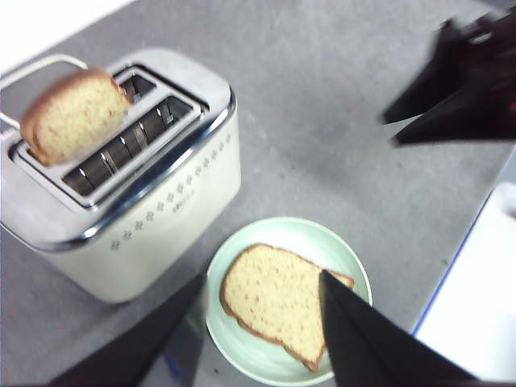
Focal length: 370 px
which way in the cam pic up or down so the jaws face the plate located at (260, 359)

Down in the wrist-cam view.

Determine if the end effector, advanced 300 mm along its pointing direction, would still be short of the toaster located at (114, 214). Yes or no?

no

What offset, measured in the gripper's frame, separates the fingertips from the bread located at (269, 290)?

Shift 5 mm right, 190 mm down and 264 mm forward.

how far is the plate located at (260, 359) in front of gripper along the direction its pointing

Looks like 221 mm.

Measure the sideways offset of the plate located at (260, 359) from the jaws.

Maybe 5 mm left.

Does the end effector need a leftward or rightward shift to align with the toaster located at (114, 214)?

Left, judging by the image.

